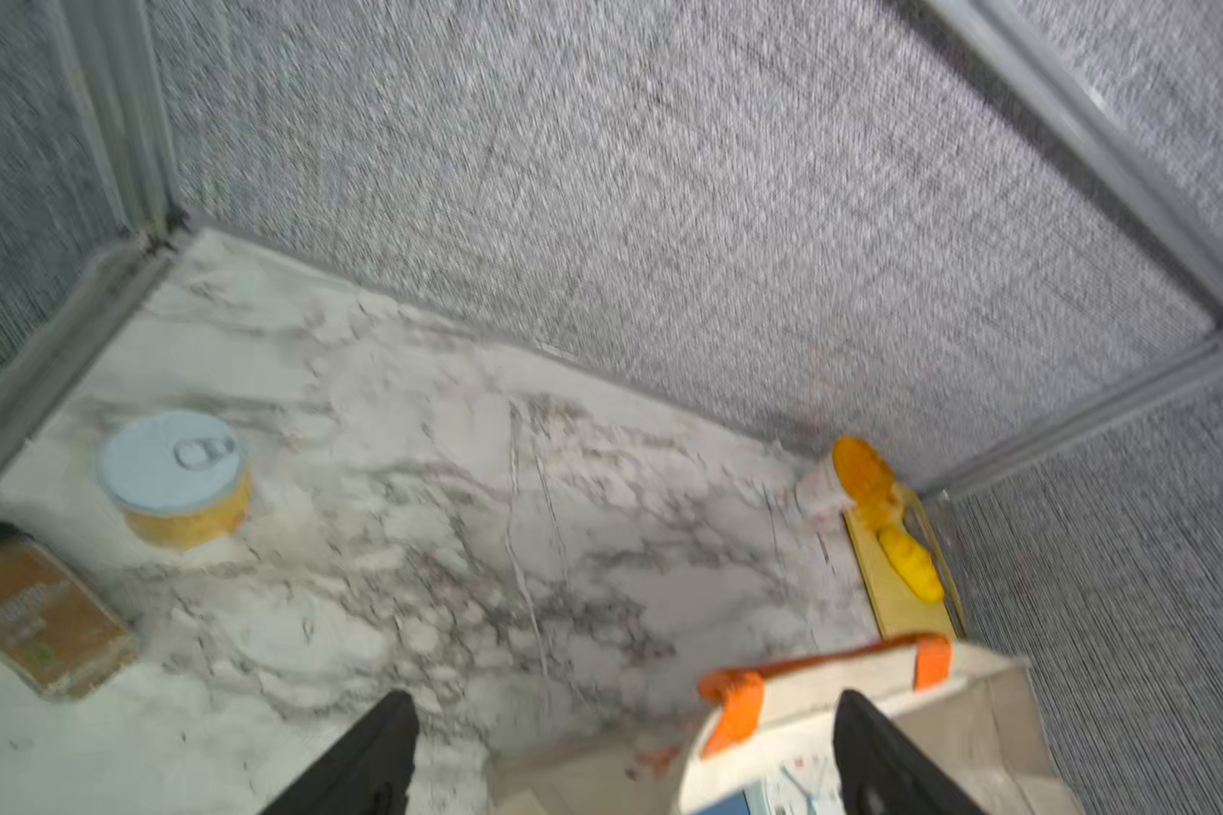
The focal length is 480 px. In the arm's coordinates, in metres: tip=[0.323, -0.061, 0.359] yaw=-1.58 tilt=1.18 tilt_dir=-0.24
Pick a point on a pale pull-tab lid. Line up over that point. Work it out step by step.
Pale pull-tab lid: pixel (170, 480)
Spot straight below the gripper: (378, 802)
Offset right in the image ≈ -0.180 m
Offset up in the image ≈ 0.158 m
Image right, in the arm's axes = (cos(yaw), sin(yaw)) = (cos(-1.58), sin(-1.58)) = (-0.009, -1.000)
Image up, in the arm's axes = (-sin(yaw), cos(yaw)) = (1.000, -0.009)
Move = offset right × image right + offset up × image up = -0.180 × (-0.009, -1.000) + 0.158 × (1.000, -0.009) = (0.160, 0.179) m
Goal = tip + move = (0.323, -0.061) + (0.160, 0.179) = (0.483, 0.118) m
Length of the move = √(0.160² + 0.179²) = 0.240 m
Lined up before moving (within 0.02 m)? 0.240 ≥ 0.02, so no
